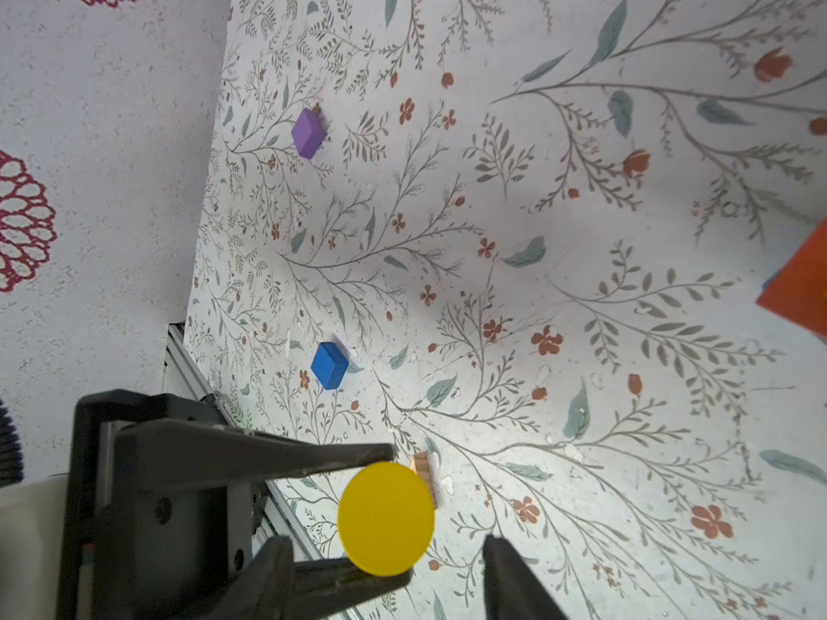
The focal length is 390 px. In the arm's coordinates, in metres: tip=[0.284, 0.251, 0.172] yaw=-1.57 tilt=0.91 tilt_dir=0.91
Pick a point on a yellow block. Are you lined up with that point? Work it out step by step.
Yellow block: at (386, 510)
Spot straight below the gripper: (597, 447)
Error right in the image: about -0.017 m
Error up in the image: about 0.002 m
Image right, in the arm's axes = (cos(yaw), sin(yaw)) = (cos(-1.57), sin(-1.57)) = (0.001, -1.000)
Image up, in the arm's axes = (-sin(yaw), cos(yaw)) = (1.000, 0.001)
Move = error right * image right + error up * image up = -0.017 * (0.001, -1.000) + 0.002 * (1.000, 0.001) = (0.002, 0.017) m
Goal = tip + move = (0.284, 0.251) + (0.002, 0.017) = (0.286, 0.268) m
Length of the move = sqrt(0.002^2 + 0.017^2) = 0.017 m
Lined up (within 0.02 m)? 0.017 < 0.02, so yes
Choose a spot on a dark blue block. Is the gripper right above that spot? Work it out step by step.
Dark blue block: at (331, 363)
Spot straight below the gripper: (597, 447)
Error right in the image: about -0.213 m
Error up in the image: about 0.039 m
Image right, in the arm's axes = (cos(yaw), sin(yaw)) = (cos(-1.57), sin(-1.57)) = (0.001, -1.000)
Image up, in the arm's axes = (-sin(yaw), cos(yaw)) = (1.000, 0.001)
Move = error right * image right + error up * image up = -0.213 * (0.001, -1.000) + 0.039 * (1.000, 0.001) = (0.039, 0.213) m
Goal = tip + move = (0.284, 0.251) + (0.039, 0.213) = (0.323, 0.464) m
Length of the move = sqrt(0.039^2 + 0.213^2) = 0.217 m
Lined up (within 0.02 m)? 0.217 >= 0.02, so no
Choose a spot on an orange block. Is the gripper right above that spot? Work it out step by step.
Orange block: at (795, 298)
Spot straight below the gripper: (597, 447)
Error right in the image: about 0.073 m
Error up in the image: about 0.063 m
Image right, in the arm's axes = (cos(yaw), sin(yaw)) = (cos(-1.57), sin(-1.57)) = (0.001, -1.000)
Image up, in the arm's axes = (-sin(yaw), cos(yaw)) = (1.000, 0.001)
Move = error right * image right + error up * image up = 0.073 * (0.001, -1.000) + 0.063 * (1.000, 0.001) = (0.063, -0.073) m
Goal = tip + move = (0.284, 0.251) + (0.063, -0.073) = (0.347, 0.178) m
Length of the move = sqrt(0.063^2 + (-0.073)^2) = 0.096 m
Lined up (within 0.02 m)? 0.096 >= 0.02, so no
